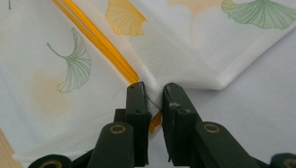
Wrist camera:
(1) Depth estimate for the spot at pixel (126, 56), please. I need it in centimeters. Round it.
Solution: 14 cm
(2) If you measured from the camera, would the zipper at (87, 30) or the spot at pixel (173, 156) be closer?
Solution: The spot at pixel (173, 156)
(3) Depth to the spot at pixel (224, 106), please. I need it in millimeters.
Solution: 141 mm
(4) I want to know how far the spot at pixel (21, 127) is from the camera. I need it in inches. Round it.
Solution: 7 in
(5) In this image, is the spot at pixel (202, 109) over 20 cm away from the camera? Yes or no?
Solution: No
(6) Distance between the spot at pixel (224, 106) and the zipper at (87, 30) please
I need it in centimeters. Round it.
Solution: 13 cm
